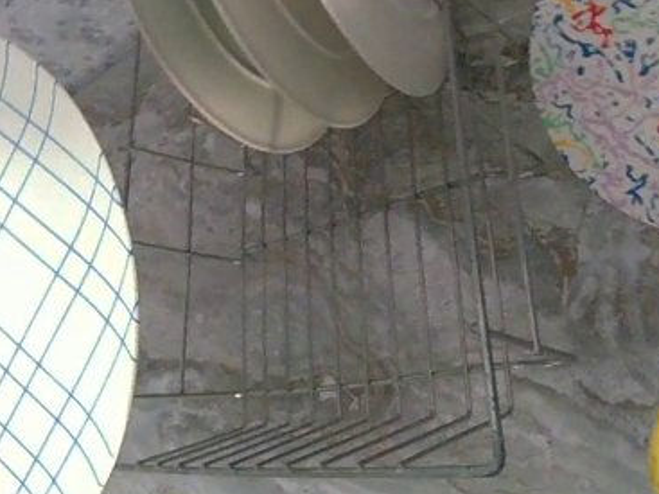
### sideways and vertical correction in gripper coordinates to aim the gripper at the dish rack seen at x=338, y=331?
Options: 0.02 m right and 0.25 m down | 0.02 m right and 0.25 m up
0.02 m right and 0.25 m down

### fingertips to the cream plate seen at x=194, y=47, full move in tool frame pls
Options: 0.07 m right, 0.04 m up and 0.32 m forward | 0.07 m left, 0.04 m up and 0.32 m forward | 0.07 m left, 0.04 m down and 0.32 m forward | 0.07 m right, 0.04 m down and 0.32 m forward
0.07 m left, 0.04 m down and 0.32 m forward

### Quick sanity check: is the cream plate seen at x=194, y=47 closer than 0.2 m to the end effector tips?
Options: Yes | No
No

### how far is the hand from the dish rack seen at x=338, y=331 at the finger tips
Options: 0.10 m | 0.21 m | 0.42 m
0.42 m

